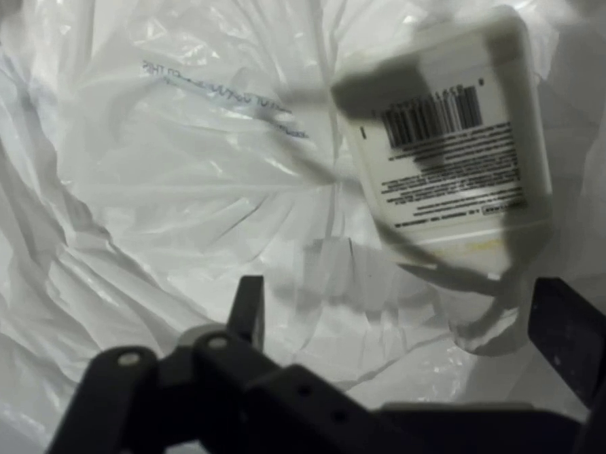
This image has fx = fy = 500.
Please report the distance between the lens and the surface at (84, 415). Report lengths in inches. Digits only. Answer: 3.6
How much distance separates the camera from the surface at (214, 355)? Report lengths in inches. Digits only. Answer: 4.3
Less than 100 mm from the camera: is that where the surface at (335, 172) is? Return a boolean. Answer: False
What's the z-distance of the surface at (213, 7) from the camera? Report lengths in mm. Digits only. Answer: 173
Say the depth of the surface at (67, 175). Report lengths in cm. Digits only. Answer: 23.3
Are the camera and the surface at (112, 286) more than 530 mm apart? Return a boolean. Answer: False
